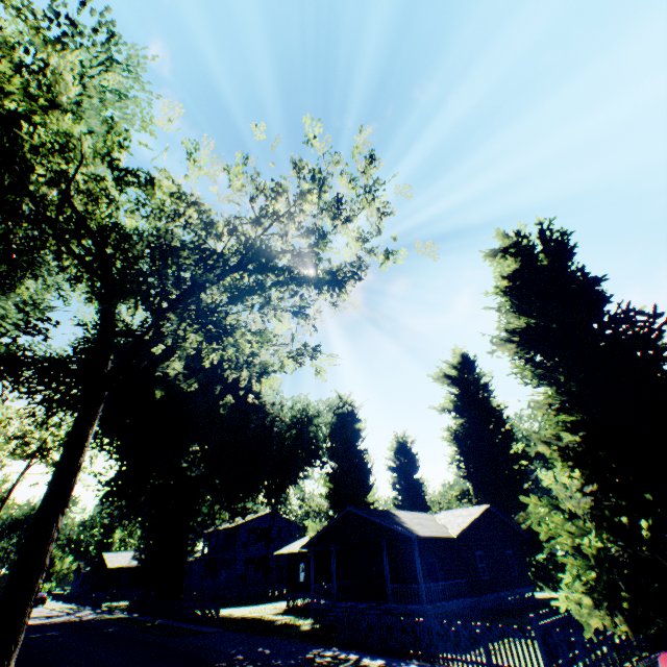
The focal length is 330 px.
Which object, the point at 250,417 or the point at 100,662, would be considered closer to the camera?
the point at 100,662

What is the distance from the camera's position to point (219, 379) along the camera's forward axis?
30.4 meters

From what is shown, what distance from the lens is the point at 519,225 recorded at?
15383 millimetres

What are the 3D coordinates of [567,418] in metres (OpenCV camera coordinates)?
(8.11, 2.94, 11.56)

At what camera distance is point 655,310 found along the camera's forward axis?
10.9 m

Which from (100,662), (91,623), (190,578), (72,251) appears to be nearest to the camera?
(72,251)

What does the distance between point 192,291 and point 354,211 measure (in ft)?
20.9

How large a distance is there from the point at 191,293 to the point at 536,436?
12.4m

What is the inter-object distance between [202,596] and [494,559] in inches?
1209

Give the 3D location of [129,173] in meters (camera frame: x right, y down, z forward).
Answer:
(-5.48, -4.31, 8.98)

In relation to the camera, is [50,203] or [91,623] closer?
[50,203]

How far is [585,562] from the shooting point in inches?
378

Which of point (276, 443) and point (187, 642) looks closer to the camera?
point (187, 642)

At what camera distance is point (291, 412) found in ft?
128

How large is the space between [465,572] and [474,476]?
1407cm

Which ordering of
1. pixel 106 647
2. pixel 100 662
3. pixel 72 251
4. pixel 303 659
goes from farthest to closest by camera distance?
1. pixel 106 647
2. pixel 100 662
3. pixel 303 659
4. pixel 72 251

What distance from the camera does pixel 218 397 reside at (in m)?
31.2

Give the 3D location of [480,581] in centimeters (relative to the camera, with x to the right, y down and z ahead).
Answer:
(1023, 1717, 2314)

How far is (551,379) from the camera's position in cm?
1311

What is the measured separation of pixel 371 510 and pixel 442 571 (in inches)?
241

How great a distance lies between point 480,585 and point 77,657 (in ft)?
77.9

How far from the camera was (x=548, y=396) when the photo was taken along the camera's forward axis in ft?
37.7

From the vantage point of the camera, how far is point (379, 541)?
2459 cm
